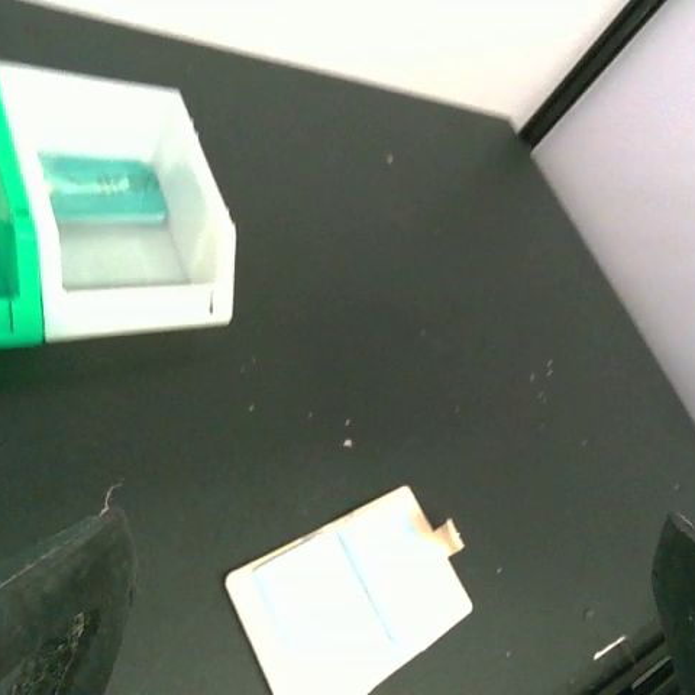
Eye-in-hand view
Prompt: gripper has to go left to reach the teal credit card?
1. No 2. Yes
Response: 2

